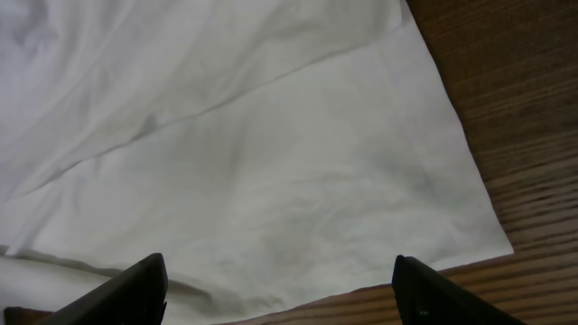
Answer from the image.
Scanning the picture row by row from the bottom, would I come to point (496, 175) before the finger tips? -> no
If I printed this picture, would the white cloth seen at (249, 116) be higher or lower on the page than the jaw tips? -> higher
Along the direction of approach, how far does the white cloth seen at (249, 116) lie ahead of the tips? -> ~10.7 cm
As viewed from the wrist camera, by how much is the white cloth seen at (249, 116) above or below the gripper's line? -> 2.1 cm up
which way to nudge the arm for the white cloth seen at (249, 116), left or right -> left
